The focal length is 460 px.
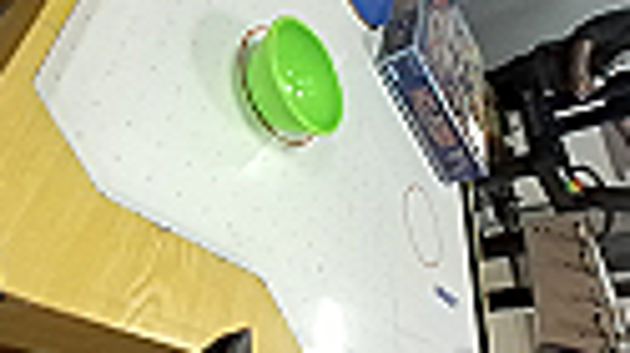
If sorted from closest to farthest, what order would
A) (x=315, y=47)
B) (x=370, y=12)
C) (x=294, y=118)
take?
(x=294, y=118)
(x=315, y=47)
(x=370, y=12)

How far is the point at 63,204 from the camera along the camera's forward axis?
9.33 inches

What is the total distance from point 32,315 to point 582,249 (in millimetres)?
2347

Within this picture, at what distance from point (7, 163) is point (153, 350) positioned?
0.135m

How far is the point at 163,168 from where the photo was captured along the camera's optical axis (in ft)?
1.047

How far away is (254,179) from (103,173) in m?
0.142

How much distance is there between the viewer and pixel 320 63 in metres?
0.454

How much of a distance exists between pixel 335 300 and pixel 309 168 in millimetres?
134

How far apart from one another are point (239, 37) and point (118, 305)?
273mm

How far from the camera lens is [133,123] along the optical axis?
1.007 feet

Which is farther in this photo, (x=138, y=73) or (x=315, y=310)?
(x=315, y=310)

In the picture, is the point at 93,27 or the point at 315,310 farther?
the point at 315,310

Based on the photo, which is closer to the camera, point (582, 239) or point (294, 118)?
point (294, 118)

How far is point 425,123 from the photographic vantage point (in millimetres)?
752

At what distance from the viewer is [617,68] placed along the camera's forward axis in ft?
6.111

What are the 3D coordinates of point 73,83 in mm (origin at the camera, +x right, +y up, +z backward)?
(-147, 57, -278)

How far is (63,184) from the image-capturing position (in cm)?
24.0

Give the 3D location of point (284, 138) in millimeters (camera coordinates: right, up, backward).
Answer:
(-30, 38, -455)

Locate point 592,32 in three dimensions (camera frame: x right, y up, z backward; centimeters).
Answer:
(126.3, 65.6, -205.4)

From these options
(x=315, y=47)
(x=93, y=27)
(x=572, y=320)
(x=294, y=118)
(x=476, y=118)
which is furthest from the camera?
(x=572, y=320)

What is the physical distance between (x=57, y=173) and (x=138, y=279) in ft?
0.236

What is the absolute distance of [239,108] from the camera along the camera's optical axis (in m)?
0.405

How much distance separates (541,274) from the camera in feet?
7.135
